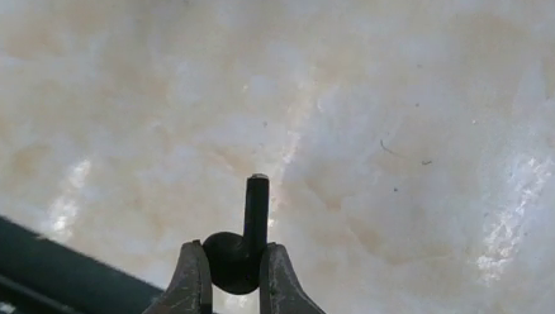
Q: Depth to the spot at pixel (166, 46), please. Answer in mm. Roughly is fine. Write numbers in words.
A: Two hundred twenty-eight millimetres
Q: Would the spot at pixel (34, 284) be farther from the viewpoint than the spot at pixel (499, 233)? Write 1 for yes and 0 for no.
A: 1
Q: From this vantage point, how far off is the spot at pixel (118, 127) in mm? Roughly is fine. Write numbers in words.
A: Two hundred thirty-five millimetres
